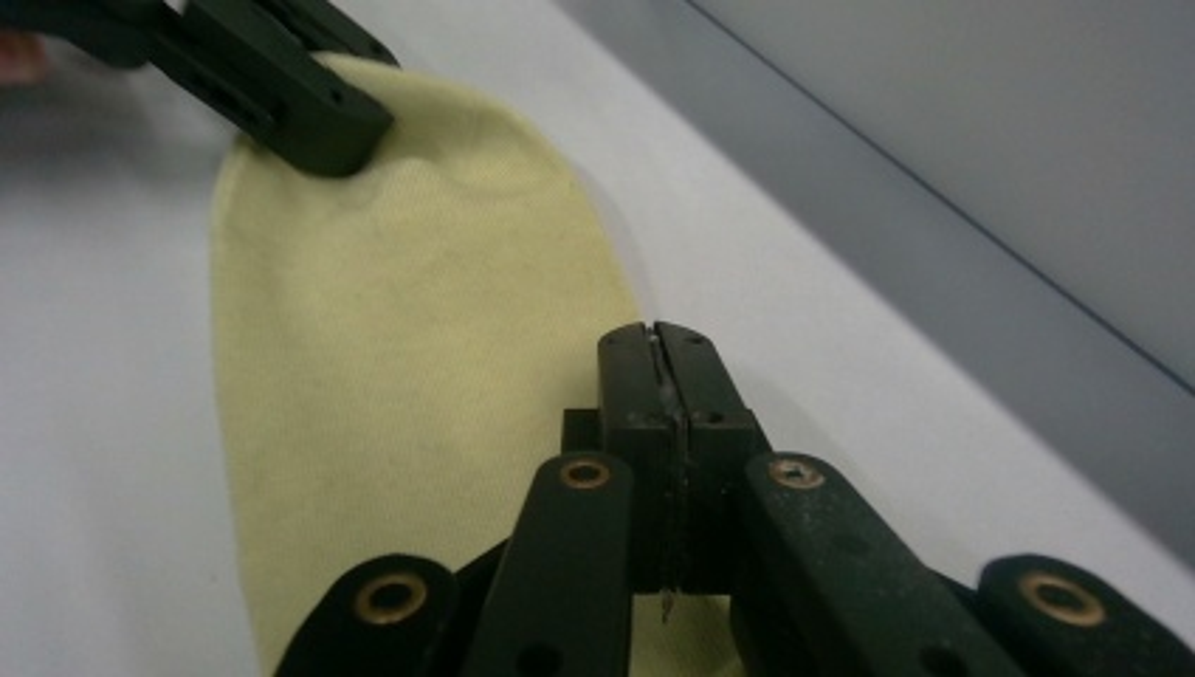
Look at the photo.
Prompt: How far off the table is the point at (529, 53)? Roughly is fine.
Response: 0 cm

